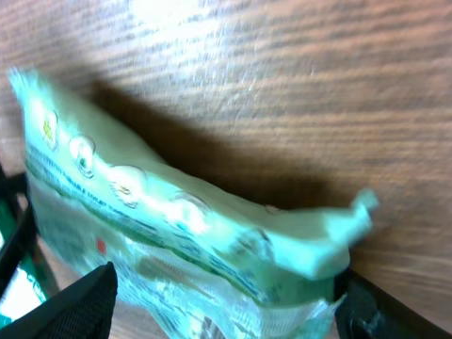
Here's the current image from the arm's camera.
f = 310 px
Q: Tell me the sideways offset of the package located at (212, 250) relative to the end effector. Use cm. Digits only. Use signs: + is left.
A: 0.3
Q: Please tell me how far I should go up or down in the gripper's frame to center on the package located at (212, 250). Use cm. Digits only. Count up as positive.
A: 1.8
